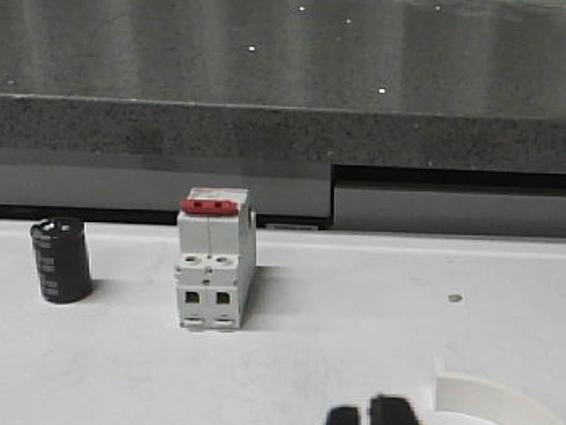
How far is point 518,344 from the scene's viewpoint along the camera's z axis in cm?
45.7

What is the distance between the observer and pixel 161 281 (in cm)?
53.1

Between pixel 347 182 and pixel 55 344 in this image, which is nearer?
pixel 55 344

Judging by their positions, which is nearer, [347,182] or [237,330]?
[237,330]

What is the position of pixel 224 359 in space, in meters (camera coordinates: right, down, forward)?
(-0.033, 0.082, 0.450)

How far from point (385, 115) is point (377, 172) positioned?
0.063 m

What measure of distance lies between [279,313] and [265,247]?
0.298 ft

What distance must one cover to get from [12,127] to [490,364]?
1.173 feet

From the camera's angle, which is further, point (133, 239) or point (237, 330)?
point (133, 239)

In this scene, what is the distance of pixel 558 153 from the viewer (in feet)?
1.747

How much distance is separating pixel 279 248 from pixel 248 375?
0.152m

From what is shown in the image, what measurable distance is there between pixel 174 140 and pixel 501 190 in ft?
0.776

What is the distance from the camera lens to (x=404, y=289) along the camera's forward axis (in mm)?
517

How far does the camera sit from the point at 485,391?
39.0 cm

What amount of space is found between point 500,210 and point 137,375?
29.1 centimetres

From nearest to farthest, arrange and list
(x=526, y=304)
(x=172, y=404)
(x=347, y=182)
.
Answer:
1. (x=172, y=404)
2. (x=526, y=304)
3. (x=347, y=182)

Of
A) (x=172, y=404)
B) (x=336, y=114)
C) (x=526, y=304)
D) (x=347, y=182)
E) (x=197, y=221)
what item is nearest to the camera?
(x=172, y=404)

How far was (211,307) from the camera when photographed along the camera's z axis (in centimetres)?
46.9

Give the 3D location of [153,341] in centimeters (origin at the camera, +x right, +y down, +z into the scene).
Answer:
(-7.4, 7.5, 46.8)

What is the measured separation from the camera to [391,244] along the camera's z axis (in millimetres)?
576

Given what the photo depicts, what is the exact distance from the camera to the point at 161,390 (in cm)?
42.6

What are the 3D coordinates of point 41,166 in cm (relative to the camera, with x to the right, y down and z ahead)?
(-17.1, -3.2, 59.3)

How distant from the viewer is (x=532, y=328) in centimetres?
47.2
